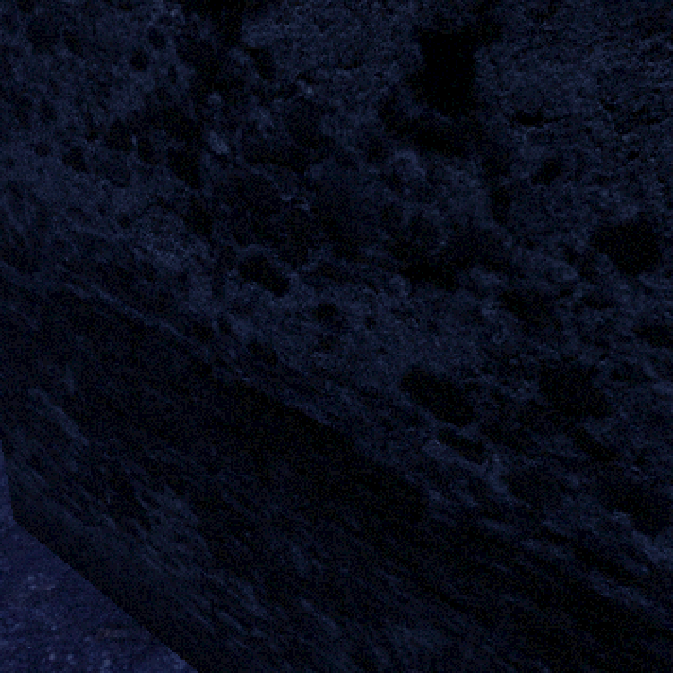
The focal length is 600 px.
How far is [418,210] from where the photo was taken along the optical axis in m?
2.02

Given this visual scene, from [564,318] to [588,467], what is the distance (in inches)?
19.8

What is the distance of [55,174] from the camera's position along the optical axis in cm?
336

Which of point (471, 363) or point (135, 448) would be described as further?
point (135, 448)

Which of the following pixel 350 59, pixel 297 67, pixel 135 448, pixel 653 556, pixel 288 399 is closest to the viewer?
pixel 653 556

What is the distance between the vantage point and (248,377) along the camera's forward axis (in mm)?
2799

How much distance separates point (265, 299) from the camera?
8.50 feet

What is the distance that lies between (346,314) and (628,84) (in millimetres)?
1199

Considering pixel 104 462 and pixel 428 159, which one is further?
pixel 104 462

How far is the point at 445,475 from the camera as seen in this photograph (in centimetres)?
224

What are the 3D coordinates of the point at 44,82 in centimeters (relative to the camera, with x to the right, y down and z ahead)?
(-132, -115, 320)

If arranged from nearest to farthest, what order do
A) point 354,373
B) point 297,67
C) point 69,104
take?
1. point 297,67
2. point 354,373
3. point 69,104

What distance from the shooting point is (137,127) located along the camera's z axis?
2.84m

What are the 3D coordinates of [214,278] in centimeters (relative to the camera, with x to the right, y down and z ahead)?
(-51, -23, 276)

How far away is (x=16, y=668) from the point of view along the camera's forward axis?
3.96m

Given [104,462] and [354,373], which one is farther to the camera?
[104,462]

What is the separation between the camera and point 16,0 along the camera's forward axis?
10.4 ft

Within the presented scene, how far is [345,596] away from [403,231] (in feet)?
5.85

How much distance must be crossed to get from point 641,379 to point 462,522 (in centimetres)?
93

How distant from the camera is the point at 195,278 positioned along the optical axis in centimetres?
285

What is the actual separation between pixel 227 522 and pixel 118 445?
90 cm

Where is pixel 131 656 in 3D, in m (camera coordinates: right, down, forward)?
(-1.37, 2.19, 4.09)

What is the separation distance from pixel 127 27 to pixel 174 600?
3.16m
